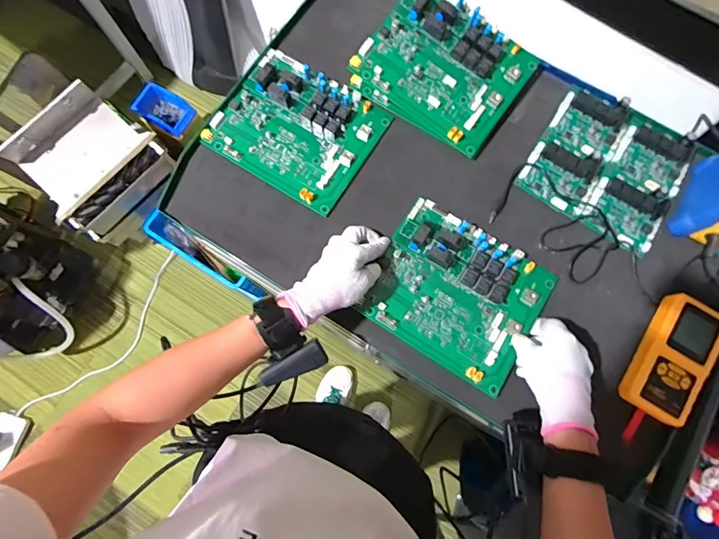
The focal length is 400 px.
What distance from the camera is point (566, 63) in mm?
873

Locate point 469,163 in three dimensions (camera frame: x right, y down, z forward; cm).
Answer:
(14.9, -14.4, 54.3)

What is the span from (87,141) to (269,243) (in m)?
0.865

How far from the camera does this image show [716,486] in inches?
28.47

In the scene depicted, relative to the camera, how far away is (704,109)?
0.743 meters

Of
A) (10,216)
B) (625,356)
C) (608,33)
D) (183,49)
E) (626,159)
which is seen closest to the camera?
(625,356)

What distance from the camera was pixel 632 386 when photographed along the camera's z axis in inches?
18.07

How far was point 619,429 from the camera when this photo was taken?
468mm

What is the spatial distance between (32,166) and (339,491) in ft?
3.827

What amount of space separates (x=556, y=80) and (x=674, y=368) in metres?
0.399

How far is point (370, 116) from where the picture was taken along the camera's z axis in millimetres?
548

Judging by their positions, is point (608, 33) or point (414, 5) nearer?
point (414, 5)

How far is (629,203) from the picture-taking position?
521 millimetres

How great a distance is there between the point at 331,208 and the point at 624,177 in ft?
1.286

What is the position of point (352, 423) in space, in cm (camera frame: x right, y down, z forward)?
(-0.8, 18.3, 47.6)

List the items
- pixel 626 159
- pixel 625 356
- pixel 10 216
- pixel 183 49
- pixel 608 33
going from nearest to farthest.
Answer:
pixel 625 356 → pixel 626 159 → pixel 608 33 → pixel 10 216 → pixel 183 49

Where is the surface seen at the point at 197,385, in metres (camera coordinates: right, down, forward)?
(-0.144, 0.104, 0.356)

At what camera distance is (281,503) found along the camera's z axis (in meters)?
0.282

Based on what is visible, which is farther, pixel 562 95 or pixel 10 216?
pixel 10 216

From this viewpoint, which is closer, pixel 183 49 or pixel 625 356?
pixel 625 356

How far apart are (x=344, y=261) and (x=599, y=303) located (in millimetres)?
332

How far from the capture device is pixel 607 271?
1.677 ft

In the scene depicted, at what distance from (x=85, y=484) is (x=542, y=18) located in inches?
41.94
